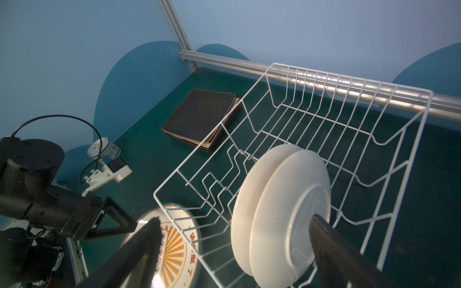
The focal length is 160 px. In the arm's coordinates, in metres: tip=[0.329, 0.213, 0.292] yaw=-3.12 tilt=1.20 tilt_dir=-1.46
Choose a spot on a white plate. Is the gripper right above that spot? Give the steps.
White plate: at (261, 171)
Where the gripper would land: (257, 253)
Error right in the image ≈ 0.020 m
Error up in the image ≈ 0.081 m
Image right, in the arm's axes = (cos(yaw), sin(yaw)) = (cos(-3.12), sin(-3.12)) = (-1.000, -0.022)
Image up, in the arm's axes = (-sin(yaw), cos(yaw)) = (0.022, -1.000)
Move = error right × image right + error up × image up = 0.020 × (-1.000, -0.022) + 0.081 × (0.022, -1.000) = (-0.018, -0.081) m
New position = tip + move = (0.329, 0.213) + (-0.018, -0.081) = (0.311, 0.132) m
Length of the move = √((-0.018)² + (-0.081)²) = 0.083 m
Lined up (within 0.02 m)? 0.083 ≥ 0.02, so no
